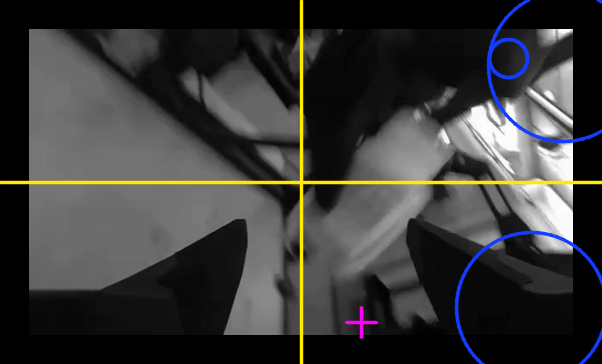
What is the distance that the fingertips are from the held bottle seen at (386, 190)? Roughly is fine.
62 millimetres
